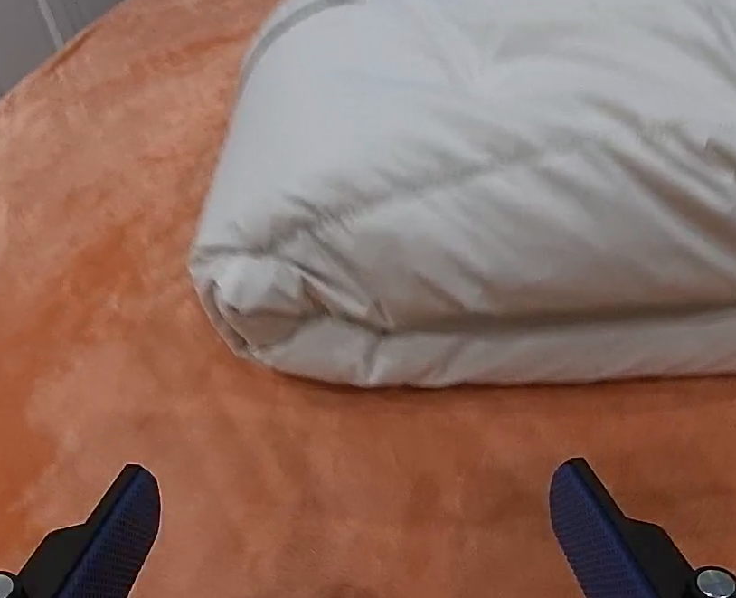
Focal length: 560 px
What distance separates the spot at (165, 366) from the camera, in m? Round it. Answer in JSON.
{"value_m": 0.23}

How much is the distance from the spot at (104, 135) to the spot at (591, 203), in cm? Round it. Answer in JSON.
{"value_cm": 37}

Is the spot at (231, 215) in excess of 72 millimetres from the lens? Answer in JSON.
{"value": true}

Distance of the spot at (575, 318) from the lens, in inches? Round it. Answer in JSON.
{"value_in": 7}

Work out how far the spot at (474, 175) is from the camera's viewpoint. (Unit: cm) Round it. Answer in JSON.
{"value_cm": 14}

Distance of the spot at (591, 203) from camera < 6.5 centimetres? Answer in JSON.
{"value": false}

